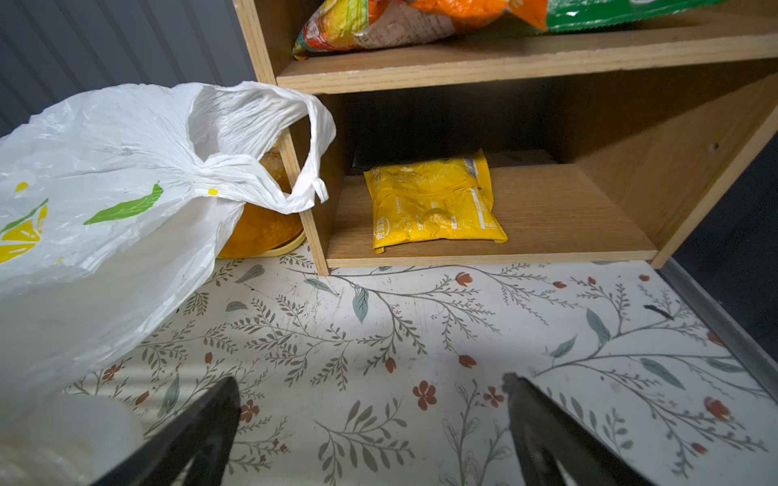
If the photo were cut along a vertical line running between the green packet near <587, 15> and the yellow packet near <433, 199>, which piece would hold the yellow packet near <433, 199>, the left or right one?
Left.

If this image were mirrored top-to-bottom, would the yellow packet near <433, 199> then be to the left or right of the green packet near <587, 15>?
Left.

If pixel size alone were used to judge real size, would that method overestimate or underestimate the yellow packet near <433, 199> relative to the green packet near <587, 15>?
Underestimate.

